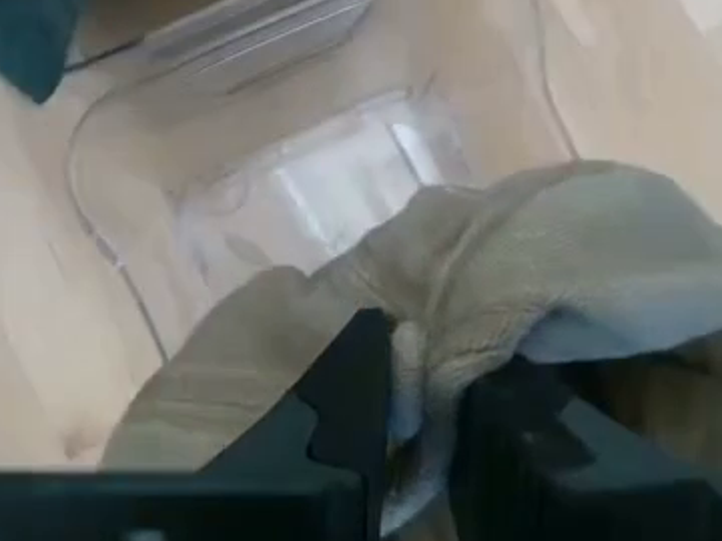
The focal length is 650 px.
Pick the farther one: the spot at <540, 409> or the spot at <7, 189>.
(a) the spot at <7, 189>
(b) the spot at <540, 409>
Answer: (a)
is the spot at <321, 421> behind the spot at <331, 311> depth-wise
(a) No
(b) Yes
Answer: (a)
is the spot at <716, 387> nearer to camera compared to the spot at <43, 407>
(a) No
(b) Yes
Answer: (b)
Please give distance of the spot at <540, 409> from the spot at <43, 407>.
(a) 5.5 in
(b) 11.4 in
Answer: (b)
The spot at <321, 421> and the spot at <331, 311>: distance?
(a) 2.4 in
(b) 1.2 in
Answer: (a)
